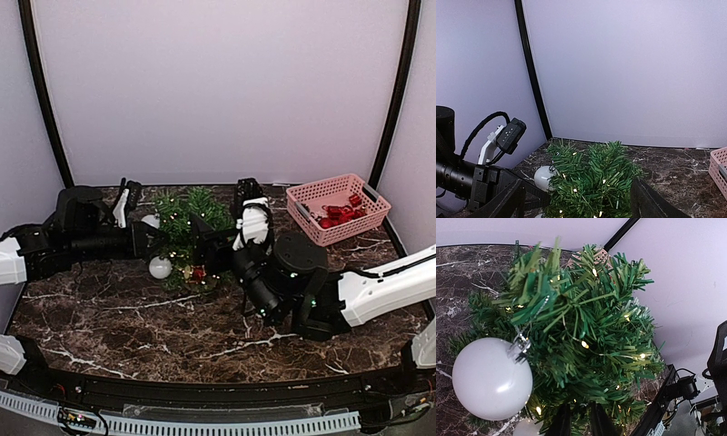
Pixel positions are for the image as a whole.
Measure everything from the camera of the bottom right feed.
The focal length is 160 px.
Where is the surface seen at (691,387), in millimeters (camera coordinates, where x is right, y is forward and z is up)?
(395, 414, -208)

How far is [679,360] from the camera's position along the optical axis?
66.4 centimetres

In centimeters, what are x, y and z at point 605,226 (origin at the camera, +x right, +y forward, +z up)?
(13.5, 64.4, 49.5)

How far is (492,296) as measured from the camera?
332mm

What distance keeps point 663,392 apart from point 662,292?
1.501 ft

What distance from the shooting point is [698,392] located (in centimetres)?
39.0

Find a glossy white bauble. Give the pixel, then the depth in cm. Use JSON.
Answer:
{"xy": [492, 377], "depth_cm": 6.3}

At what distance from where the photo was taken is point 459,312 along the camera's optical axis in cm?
26.5

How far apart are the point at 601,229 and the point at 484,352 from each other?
78.4cm

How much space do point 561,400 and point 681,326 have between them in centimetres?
73.7

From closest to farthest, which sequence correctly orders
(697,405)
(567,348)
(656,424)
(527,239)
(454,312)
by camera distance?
(567,348), (454,312), (656,424), (527,239), (697,405)

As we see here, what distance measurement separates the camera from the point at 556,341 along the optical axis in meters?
0.090

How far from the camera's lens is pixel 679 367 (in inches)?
26.20

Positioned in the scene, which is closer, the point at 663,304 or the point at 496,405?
the point at 496,405

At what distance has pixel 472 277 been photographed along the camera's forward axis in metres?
0.320

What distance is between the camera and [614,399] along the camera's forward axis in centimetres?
10.7

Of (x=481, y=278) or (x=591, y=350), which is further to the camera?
(x=481, y=278)

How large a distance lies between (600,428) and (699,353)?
77.4 cm
